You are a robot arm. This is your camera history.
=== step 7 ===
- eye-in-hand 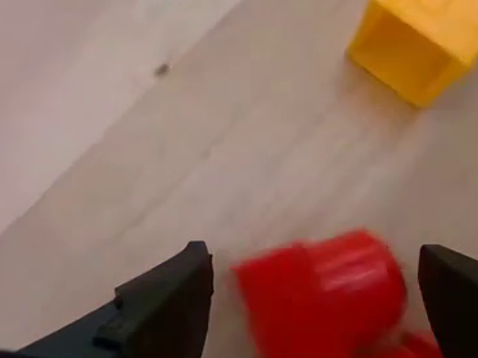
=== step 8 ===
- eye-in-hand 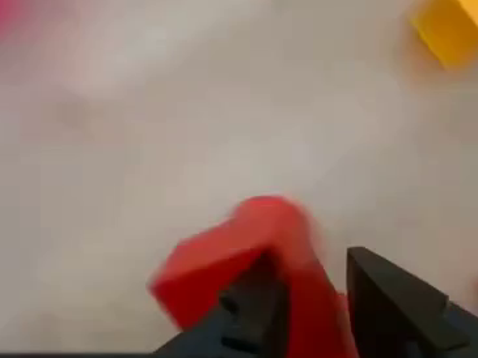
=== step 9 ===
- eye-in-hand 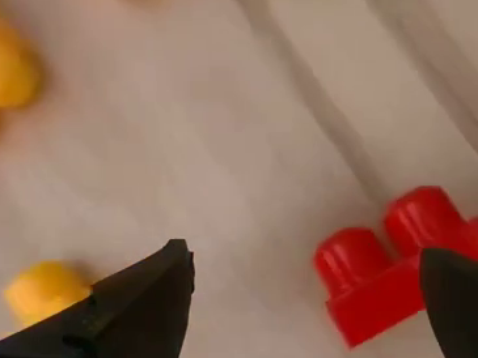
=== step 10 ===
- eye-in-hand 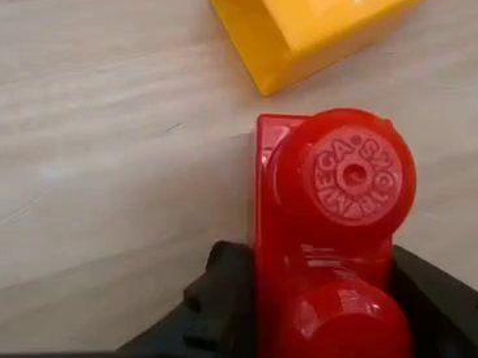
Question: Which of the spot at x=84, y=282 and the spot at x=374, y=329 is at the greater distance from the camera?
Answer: the spot at x=84, y=282

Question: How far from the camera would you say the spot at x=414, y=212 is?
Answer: 0.11 m

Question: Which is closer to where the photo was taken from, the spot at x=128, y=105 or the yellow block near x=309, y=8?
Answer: the yellow block near x=309, y=8

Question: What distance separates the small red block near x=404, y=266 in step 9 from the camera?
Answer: 0.14 m

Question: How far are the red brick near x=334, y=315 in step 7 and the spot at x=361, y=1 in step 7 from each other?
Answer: 0.10 m

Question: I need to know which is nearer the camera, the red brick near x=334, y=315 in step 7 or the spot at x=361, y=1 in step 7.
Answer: the red brick near x=334, y=315 in step 7

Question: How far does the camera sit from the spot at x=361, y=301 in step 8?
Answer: 0.09 m

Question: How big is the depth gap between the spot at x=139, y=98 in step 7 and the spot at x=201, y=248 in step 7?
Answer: 0.03 m

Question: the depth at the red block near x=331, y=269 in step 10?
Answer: 0.08 m

